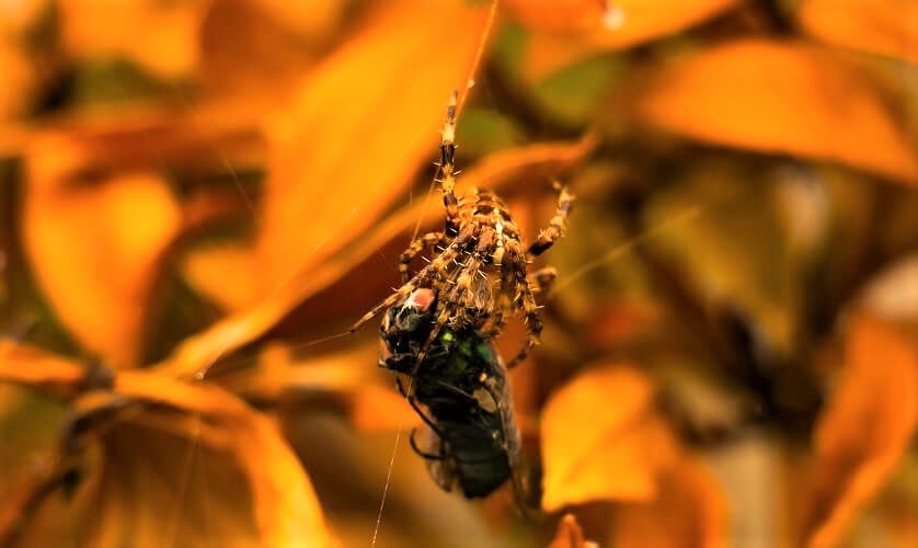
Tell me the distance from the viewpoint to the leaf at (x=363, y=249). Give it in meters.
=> Close to 0.098 meters.
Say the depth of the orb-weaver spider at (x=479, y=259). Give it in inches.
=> The depth is 3.3 inches.
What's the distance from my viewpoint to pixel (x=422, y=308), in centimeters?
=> It's about 8.2 centimeters away.
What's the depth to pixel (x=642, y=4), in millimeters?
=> It's 106 millimeters away.
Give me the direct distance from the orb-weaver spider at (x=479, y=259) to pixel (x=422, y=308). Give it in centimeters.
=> ~0.5 centimeters
